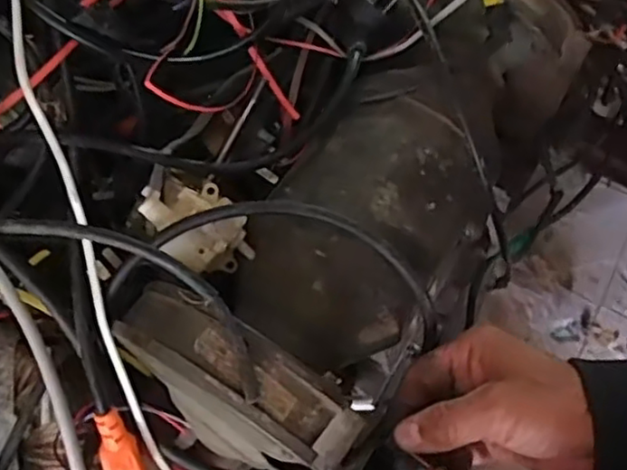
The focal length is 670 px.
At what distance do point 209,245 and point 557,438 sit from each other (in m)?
0.217

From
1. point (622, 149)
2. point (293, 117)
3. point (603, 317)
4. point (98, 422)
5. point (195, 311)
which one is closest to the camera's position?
point (195, 311)

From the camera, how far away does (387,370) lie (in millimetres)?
559

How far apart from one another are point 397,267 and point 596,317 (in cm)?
127.7

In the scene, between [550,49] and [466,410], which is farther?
[550,49]

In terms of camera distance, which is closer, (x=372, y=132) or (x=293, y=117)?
(x=372, y=132)

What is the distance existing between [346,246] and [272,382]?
0.096 meters

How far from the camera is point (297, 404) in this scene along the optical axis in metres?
0.343

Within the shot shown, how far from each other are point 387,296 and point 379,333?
0.030 metres

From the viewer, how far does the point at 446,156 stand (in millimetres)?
435

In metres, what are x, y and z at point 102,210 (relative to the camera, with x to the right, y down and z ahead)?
(-0.170, -0.020, 0.534)

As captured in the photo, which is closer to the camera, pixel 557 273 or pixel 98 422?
pixel 98 422

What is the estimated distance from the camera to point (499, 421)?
36.0 cm

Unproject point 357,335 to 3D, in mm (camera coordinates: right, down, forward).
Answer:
(27, 62, 416)

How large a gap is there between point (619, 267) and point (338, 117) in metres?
1.356

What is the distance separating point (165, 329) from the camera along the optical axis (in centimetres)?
35.8

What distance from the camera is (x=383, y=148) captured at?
428 millimetres

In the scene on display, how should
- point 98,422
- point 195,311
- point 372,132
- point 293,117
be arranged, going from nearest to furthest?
point 195,311, point 98,422, point 372,132, point 293,117

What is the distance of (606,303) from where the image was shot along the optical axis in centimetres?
154.8

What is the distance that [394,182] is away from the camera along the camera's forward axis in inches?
16.38

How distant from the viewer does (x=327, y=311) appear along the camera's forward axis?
401 millimetres

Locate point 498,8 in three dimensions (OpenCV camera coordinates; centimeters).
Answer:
(12.5, -15.4, 45.3)

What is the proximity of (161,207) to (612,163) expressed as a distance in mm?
704
